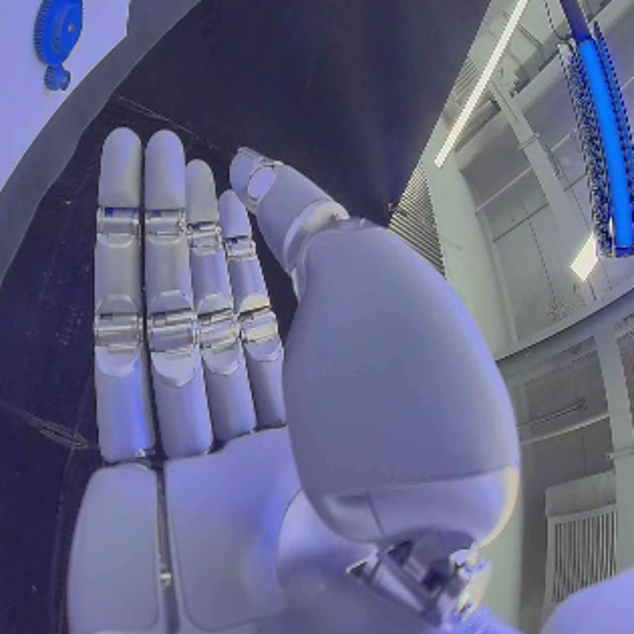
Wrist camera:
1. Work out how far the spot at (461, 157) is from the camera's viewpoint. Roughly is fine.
2.42 metres.
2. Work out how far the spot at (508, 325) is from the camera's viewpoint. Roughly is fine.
2.10 metres.
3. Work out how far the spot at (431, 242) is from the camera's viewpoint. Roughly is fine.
1.60 metres.
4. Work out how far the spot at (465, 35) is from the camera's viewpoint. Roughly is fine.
0.82 metres.
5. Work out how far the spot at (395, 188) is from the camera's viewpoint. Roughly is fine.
1.22 metres.
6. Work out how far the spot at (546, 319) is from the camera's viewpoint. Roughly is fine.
1.86 metres.
